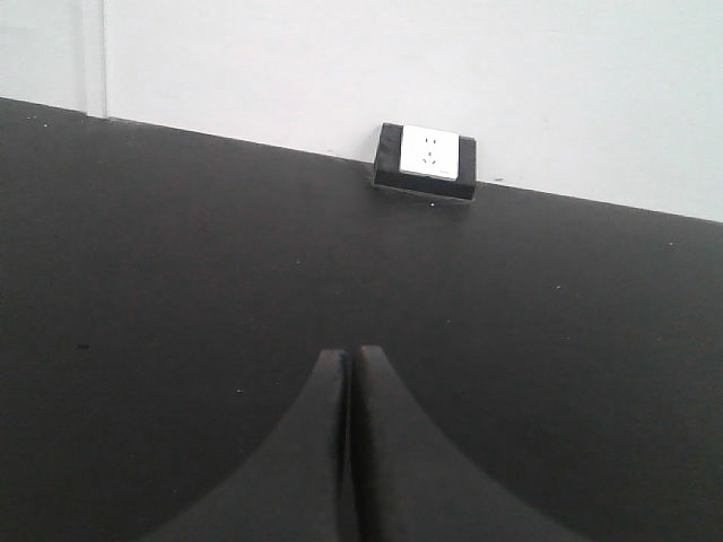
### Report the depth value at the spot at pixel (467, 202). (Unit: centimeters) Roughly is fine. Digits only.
80

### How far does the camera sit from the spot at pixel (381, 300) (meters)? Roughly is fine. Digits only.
0.54

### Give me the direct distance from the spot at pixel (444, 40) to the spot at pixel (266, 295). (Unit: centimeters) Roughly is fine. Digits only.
48

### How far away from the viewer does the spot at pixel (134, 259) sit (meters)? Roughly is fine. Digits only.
0.53

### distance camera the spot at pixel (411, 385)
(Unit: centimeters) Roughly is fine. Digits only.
44

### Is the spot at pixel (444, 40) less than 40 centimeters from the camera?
no

